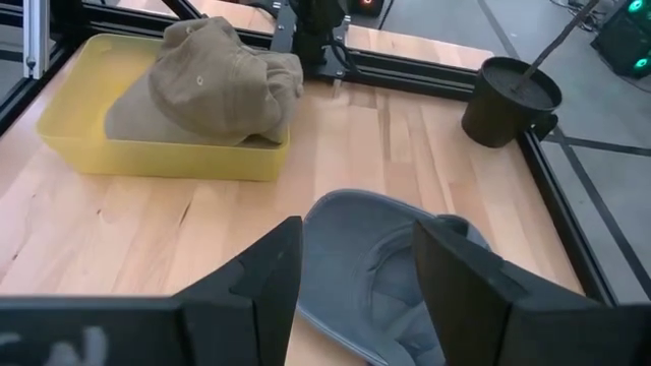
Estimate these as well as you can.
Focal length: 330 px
Tell me whether the tan hat at 216,95 sits left of the fingers.
Yes
Tell me whether the grey-blue hat at 360,298 sits left of the fingers.
No
In the approach direction, what's the distance between the fingertips and the tan hat at 216,95? Give it in inches. Roughly is fine.
Around 10 inches to go.
